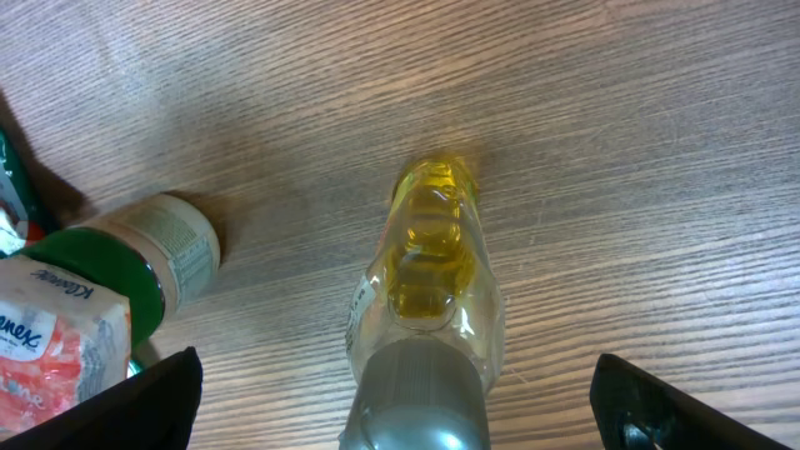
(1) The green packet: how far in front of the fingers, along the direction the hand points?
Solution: Around 5.6 in to go.
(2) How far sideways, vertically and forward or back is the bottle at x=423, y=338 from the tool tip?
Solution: 0.3 in to the right, 0.3 in up and 0.1 in forward to get there.
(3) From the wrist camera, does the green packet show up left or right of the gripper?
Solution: That's left.
